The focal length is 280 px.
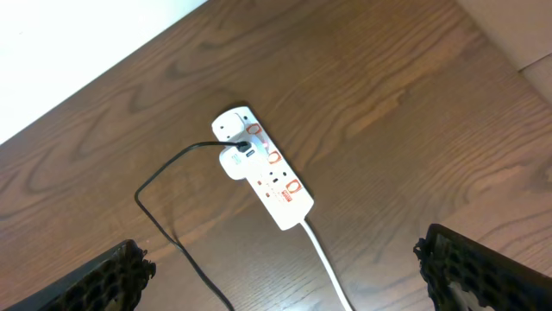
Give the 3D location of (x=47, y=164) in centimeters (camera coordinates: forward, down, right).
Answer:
(50.9, 1.9, -41.4)

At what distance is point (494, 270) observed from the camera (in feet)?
0.204

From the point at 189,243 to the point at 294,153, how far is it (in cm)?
22.9

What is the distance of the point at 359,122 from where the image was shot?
1.511 feet

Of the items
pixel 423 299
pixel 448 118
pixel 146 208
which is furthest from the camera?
pixel 146 208

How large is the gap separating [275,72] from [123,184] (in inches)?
13.00

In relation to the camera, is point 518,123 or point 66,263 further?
point 66,263

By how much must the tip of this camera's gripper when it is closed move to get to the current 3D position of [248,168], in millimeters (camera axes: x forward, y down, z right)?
(319, -14, -36)

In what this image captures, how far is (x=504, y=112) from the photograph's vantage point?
1.439ft

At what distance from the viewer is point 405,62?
46.6 centimetres

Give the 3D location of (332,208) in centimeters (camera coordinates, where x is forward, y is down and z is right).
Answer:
(44.6, 8.7, 9.4)

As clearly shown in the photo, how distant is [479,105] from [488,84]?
0.130 ft

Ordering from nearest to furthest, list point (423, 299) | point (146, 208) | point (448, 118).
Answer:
point (423, 299), point (448, 118), point (146, 208)

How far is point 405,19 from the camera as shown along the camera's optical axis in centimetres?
47.7

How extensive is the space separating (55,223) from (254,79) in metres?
0.436

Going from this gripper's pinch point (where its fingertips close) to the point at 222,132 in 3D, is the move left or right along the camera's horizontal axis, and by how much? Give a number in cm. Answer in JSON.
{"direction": "left", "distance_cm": 8.2}

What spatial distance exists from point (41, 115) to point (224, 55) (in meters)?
0.366

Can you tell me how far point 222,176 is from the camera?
472 mm

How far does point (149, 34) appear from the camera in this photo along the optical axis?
20.19 inches

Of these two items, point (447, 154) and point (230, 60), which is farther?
point (230, 60)

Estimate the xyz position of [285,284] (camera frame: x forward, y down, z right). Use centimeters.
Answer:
(43.7, 20.4, 1.8)

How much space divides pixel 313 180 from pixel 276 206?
75 millimetres

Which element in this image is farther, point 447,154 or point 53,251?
point 53,251

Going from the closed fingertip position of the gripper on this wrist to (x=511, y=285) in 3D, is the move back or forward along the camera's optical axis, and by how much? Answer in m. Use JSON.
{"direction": "back", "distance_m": 0.036}

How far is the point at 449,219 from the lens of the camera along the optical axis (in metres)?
0.425

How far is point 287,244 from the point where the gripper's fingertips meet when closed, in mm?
368

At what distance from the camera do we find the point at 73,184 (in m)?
0.498
